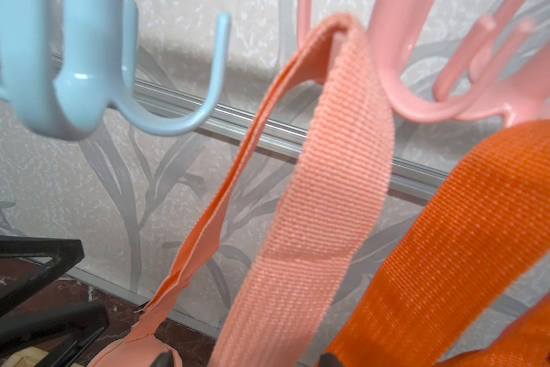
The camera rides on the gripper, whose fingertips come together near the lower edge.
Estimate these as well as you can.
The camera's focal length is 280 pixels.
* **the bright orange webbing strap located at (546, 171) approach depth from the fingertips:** 1.3 cm
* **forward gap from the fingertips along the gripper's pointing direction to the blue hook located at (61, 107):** 1.5 cm
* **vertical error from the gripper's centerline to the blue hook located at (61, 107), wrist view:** 7.6 cm up
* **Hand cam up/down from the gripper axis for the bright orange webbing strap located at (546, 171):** up
